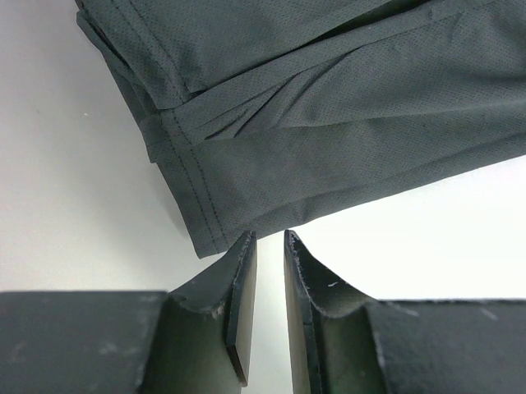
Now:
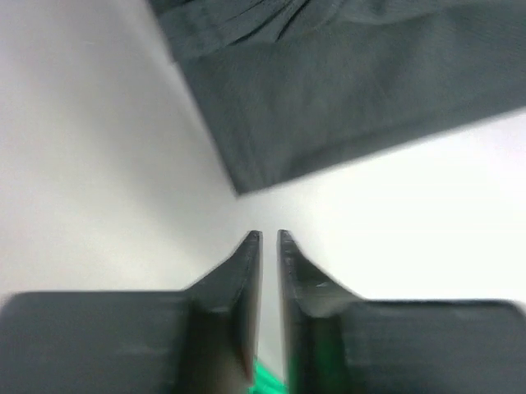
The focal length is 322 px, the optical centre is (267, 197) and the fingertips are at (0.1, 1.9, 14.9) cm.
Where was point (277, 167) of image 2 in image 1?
[237, 228]
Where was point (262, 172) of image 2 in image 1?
[224, 233]
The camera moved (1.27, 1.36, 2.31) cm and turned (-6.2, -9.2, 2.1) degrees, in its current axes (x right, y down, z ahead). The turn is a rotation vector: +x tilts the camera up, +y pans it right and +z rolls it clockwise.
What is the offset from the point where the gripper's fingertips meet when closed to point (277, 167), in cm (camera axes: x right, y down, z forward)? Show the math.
Same point in image 1: (237, 228)
Lens distortion: small
Corrected for the turn = (237, 228) rotated by (6.2, 9.2, -2.1) degrees = (289, 193)
Shift in y = 193 - 167 = 26 px
Pixels from centre = 193 - 197 = -4 px
Depth = (focal length · move down - pixels from centre · move ahead) / shift = (322 · 1.36 - (-4) · 2.31) / 26 = (437.92 - (-9.24)) / 26 = 447.16 / 26 = 17.2 cm
Right of the camera = (x - centre x) · depth / focal length = (277 - 267) · 17.2 / 322 = 0.5 cm
Down from the camera = (y - centre y) · depth / focal length = (167 - 197) · 17.2 / 322 = -1.6 cm
Offset = (right, down, depth) - fingertips = (0.5, -1.6, 17.2) - (0.1, 1.9, 14.9) = (0.4, -3.5, 2.3) cm
Would the fingertips close on that exact spot? no
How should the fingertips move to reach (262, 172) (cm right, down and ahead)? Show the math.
Same point in image 1: (224, 233)
Lens distortion: small
Corrected for the turn = (224, 233) rotated by (6.2, 9.2, -2.1) degrees = (277, 198)
Shift in y = 198 - 172 = 26 px
Pixels from centre = 198 - 197 = 1 px
Depth = (focal length · move down - pixels from centre · move ahead) / shift = (322 · 1.36 - 1 · 2.31) / 26 = (437.92 - 2.31) / 26 = 435.61 / 26 = 16.8 cm
Right of the camera = (x - centre x) · depth / focal length = (262 - 267) · 16.8 / 322 = -0.3 cm
Down from the camera = (y - centre y) · depth / focal length = (172 - 197) · 16.8 / 322 = -1.3 cm
Offset = (right, down, depth) - fingertips = (-0.3, -1.3, 16.8) - (0.1, 1.9, 14.9) = (-0.4, -3.2, 1.9) cm
Would the fingertips close on that exact spot? no
